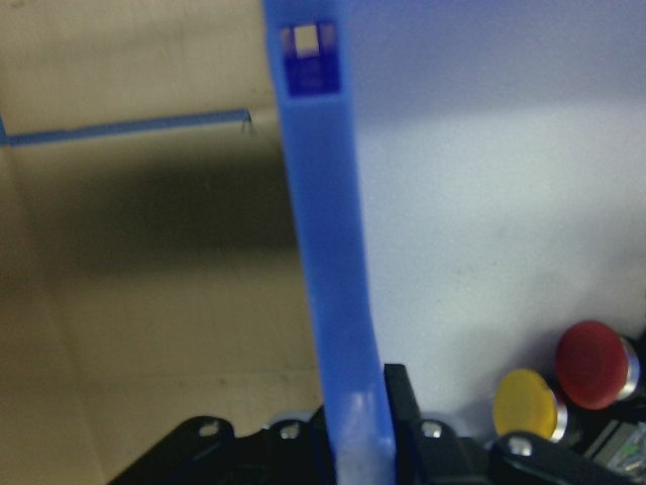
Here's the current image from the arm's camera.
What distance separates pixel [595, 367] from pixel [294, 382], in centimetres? 25.3
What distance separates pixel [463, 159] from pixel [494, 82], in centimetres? 6.0
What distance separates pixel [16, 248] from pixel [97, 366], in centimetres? 13.1
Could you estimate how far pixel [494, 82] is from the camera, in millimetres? 349
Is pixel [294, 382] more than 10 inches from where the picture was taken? yep
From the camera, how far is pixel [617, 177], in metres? 0.362
